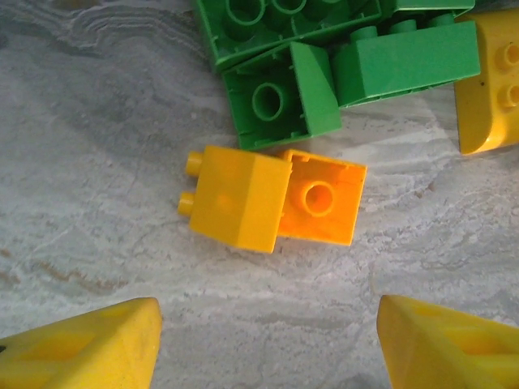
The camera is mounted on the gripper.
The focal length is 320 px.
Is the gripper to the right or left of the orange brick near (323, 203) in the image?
left

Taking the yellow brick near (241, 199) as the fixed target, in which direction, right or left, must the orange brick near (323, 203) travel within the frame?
left

